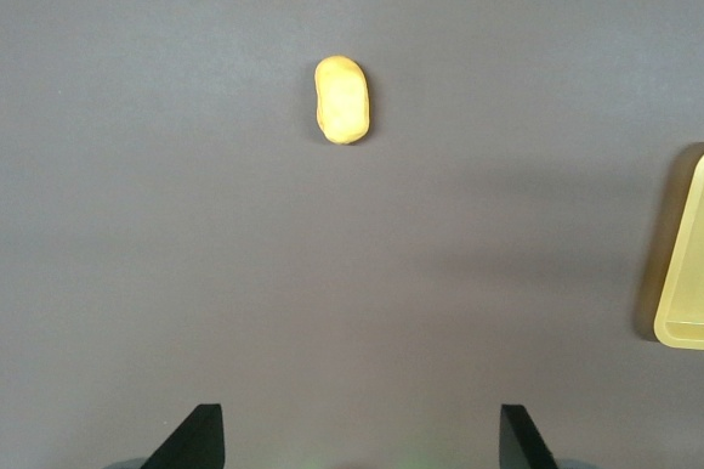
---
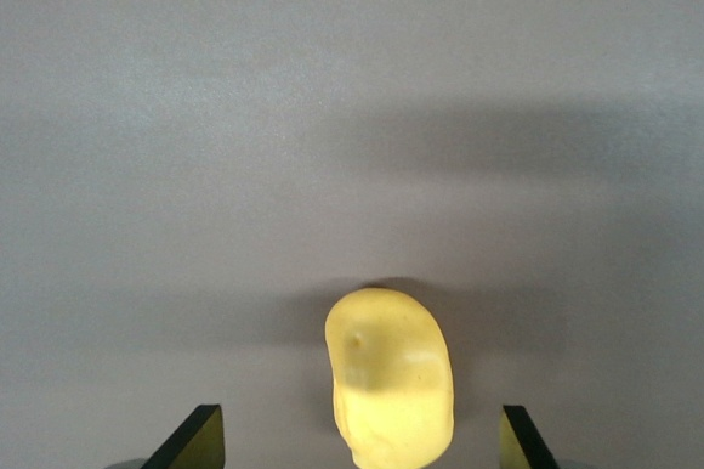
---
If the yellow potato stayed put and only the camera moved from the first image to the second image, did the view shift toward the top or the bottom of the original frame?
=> the top
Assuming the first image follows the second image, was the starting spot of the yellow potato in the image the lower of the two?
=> yes
